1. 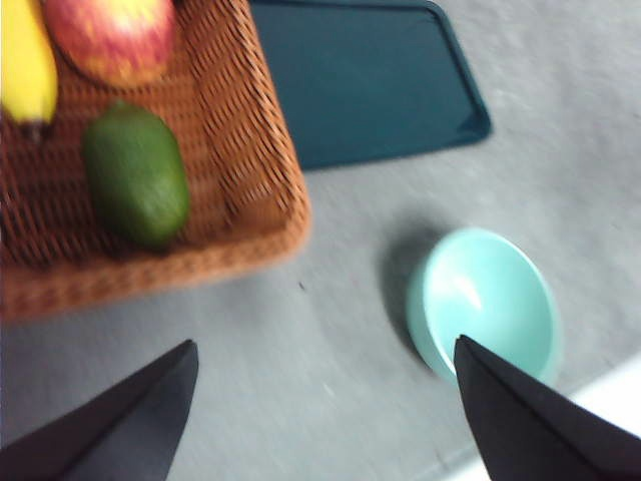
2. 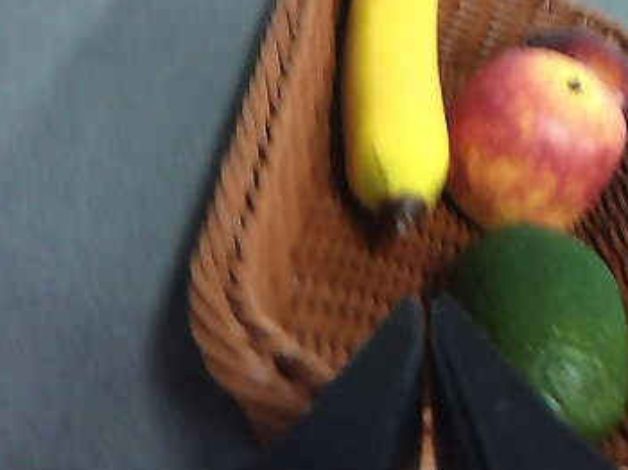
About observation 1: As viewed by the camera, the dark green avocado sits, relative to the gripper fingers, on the left.
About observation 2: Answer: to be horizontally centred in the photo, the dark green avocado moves left.
